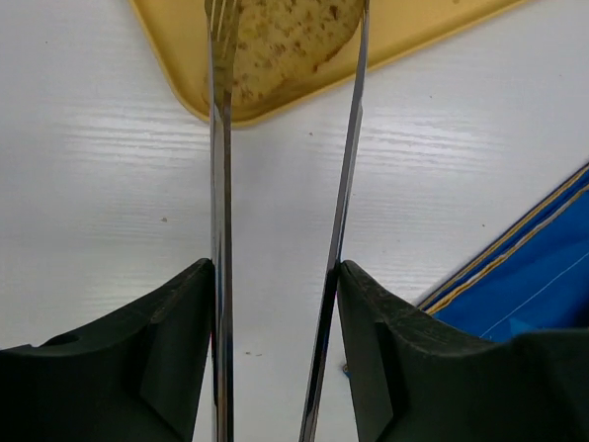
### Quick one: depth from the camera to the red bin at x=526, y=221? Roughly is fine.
not in frame

